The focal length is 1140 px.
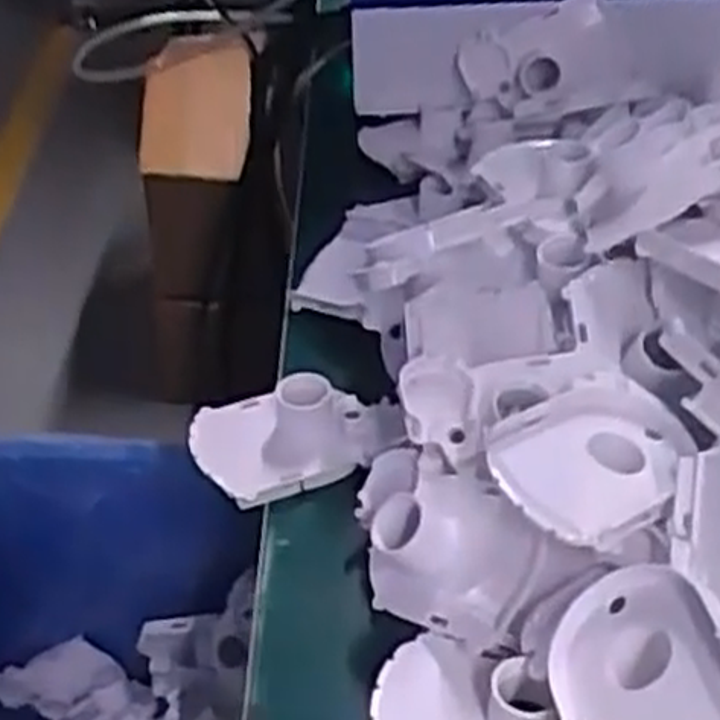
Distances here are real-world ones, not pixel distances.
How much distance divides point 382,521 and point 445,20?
1.245 ft

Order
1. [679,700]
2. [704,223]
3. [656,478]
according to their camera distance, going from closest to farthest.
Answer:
1. [679,700]
2. [656,478]
3. [704,223]

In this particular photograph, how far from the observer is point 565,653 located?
40.5 centimetres

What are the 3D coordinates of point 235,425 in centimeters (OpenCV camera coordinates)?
(-6.2, 3.2, 56.3)

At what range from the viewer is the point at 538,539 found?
0.431 metres

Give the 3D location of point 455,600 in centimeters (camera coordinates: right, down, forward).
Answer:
(3.8, 9.5, 45.0)

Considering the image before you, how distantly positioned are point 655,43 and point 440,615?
0.437m

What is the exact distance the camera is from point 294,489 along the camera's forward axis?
53.2 centimetres

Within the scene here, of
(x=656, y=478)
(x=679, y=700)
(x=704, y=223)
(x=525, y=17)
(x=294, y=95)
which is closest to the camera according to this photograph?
(x=679, y=700)

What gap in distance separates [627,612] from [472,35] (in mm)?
448

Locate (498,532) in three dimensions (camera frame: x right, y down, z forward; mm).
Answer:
(54, 67, 448)

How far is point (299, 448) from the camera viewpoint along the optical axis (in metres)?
0.548

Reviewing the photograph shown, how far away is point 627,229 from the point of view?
52.6 cm

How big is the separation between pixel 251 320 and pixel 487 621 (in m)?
1.076

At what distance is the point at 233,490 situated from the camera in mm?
525

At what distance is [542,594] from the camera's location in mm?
430

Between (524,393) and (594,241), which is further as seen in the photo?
(594,241)

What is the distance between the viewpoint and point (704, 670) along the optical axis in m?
0.363

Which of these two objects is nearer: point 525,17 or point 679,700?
point 679,700

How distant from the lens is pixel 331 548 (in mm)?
513

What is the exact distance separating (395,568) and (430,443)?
0.057 m

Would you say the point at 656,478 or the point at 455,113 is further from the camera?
the point at 455,113

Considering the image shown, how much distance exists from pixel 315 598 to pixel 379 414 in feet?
0.352
